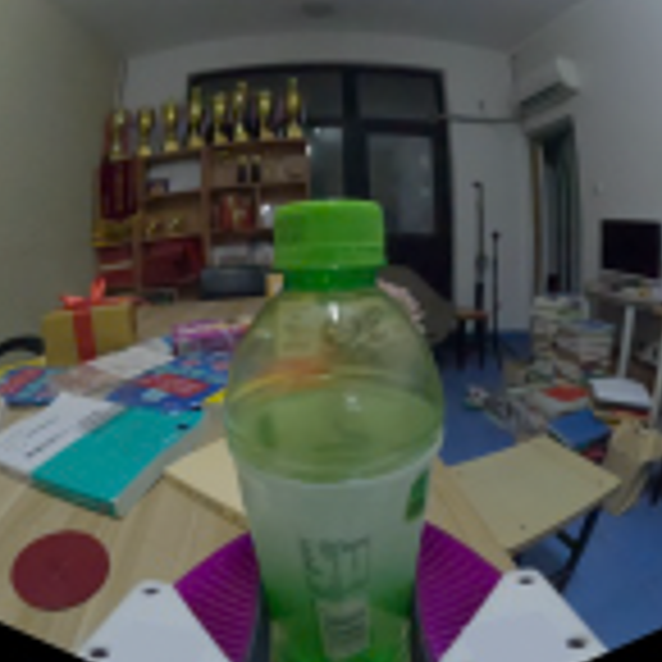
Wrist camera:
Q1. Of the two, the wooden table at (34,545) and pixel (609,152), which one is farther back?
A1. Of the wooden table at (34,545) and pixel (609,152), the more remote from the camera is pixel (609,152).

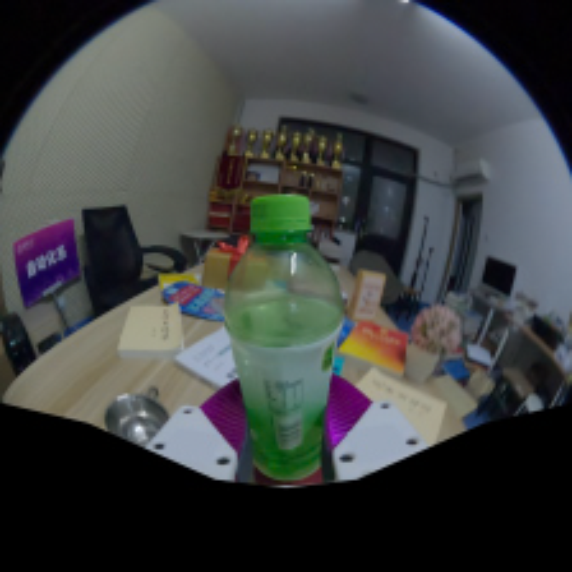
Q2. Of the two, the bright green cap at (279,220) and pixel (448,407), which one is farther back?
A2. Of the bright green cap at (279,220) and pixel (448,407), the more remote from the camera is pixel (448,407).

